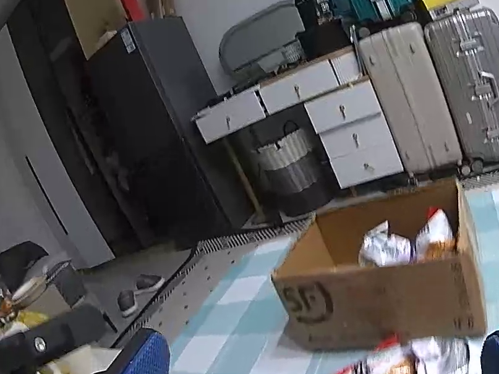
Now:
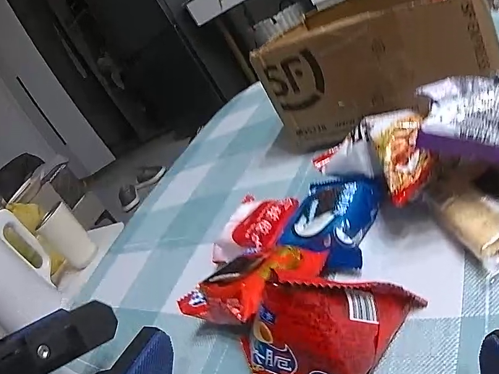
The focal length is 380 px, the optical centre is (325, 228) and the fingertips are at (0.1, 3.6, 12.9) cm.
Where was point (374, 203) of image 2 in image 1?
out of view
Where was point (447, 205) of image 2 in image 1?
out of view
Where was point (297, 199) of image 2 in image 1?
out of view
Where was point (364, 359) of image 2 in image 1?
out of view
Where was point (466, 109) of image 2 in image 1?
out of view
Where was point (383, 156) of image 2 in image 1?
out of view
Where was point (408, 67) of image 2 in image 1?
[403, 303]
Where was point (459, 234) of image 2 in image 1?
out of view
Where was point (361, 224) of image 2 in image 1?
out of view
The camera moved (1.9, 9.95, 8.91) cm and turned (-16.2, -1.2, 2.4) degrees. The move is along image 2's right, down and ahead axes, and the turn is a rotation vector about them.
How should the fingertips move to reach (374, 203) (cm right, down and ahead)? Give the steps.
Match in image 1: out of view, so can't triangulate
Depth by eye ≈ 26.4 cm
Right of the camera = (x - centre x) × depth / focal length = (374 - 325) × 26.4 / 380 = 3.4 cm
Down from the camera = (y - centre y) × depth / focal length = (203 - 228) × 26.4 / 380 = -1.7 cm
From the fingertips = (right, down, depth) - fingertips = (3.4, -1.7, 26.4) - (0.1, 3.6, 12.9) = (3.3, -5.3, 13.5) cm
Between the fingers? no
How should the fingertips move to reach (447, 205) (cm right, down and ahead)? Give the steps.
Match in image 1: out of view, so can't triangulate
Depth by eye ≈ 22.8 cm
Right of the camera ≈ 7.6 cm
Down from the camera ≈ -1.4 cm
From the fingertips = (right, down, depth) - fingertips = (7.6, -1.4, 22.8) - (0.1, 3.6, 12.9) = (7.5, -5.0, 9.9) cm
Between the fingers? no
